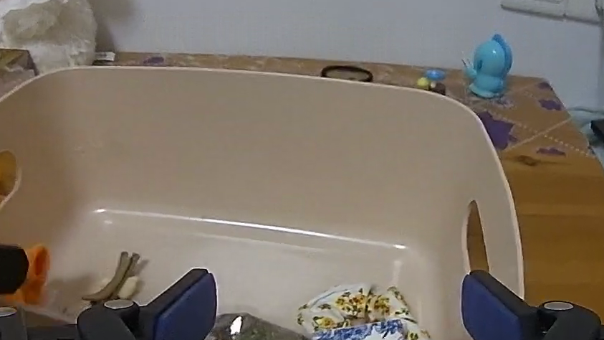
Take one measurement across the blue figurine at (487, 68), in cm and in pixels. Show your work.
Physical size ≈ 7.6 cm
Edge pixels: (480, 98), (496, 34)
Size in the image = √((496 - 480)² + (98 - 34)²) = 66 px
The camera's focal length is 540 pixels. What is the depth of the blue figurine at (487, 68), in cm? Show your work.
Depth = focal length · physical size / size in the image = 540 · 7.6 / 66 = 62.2 cm
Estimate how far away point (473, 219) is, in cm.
29.0
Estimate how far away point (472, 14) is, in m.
0.639
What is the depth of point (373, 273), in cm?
34.9
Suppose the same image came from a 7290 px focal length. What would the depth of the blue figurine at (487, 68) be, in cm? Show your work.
Depth = focal length · physical size / size in the image = 7290 · 7.6 / 66 = 839.5 cm
